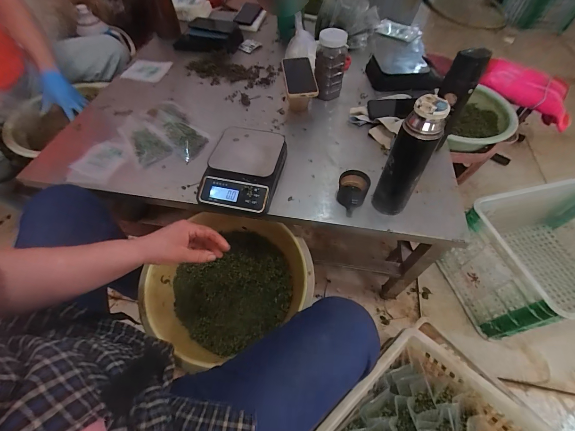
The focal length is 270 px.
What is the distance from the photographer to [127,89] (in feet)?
3.504

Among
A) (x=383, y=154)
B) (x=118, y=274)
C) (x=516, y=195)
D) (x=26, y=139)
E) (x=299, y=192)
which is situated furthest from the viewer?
(x=26, y=139)

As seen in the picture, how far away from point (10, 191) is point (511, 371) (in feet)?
5.486

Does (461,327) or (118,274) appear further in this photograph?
(461,327)

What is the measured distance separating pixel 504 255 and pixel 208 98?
983 millimetres

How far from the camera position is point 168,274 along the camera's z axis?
0.674 meters

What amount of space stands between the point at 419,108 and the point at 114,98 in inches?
44.50

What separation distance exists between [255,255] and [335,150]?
1.141ft

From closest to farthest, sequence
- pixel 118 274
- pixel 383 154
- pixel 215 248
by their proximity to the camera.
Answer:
pixel 118 274 → pixel 215 248 → pixel 383 154

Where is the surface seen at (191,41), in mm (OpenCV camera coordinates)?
(-371, -670, 1054)

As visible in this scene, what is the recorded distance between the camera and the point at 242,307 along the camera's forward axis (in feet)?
2.247

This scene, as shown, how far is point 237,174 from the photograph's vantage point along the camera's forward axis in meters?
0.580

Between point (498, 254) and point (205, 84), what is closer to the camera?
point (498, 254)

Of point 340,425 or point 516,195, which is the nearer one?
point 340,425

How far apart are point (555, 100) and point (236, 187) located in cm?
139.9

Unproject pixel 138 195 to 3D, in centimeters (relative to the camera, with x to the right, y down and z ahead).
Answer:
(-33.3, -4.5, 61.1)

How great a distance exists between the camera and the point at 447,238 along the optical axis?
556mm

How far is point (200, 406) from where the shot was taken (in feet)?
1.215

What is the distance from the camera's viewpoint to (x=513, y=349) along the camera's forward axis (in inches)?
34.08

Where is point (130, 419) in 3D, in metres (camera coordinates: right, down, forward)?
(-0.173, 0.225, 0.302)

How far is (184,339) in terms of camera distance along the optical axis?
625 mm

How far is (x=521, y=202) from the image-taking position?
935 millimetres

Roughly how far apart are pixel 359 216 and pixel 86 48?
4.321 ft
